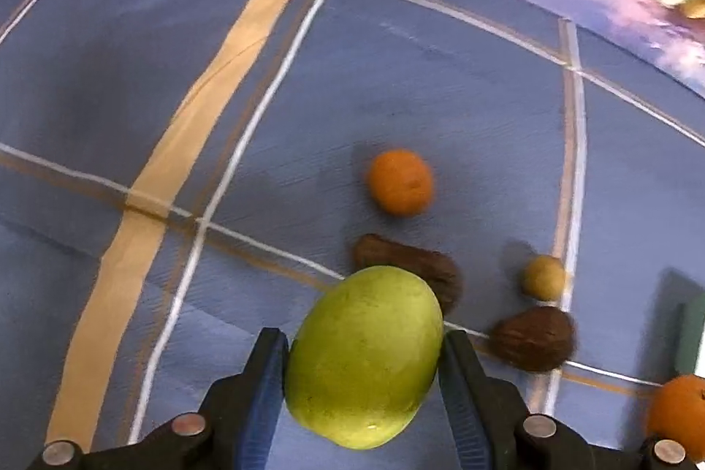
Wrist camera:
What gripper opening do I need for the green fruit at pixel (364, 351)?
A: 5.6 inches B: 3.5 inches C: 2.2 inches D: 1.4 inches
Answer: D: 1.4 inches
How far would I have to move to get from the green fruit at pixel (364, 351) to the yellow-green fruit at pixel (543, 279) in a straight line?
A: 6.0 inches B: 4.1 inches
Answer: A: 6.0 inches
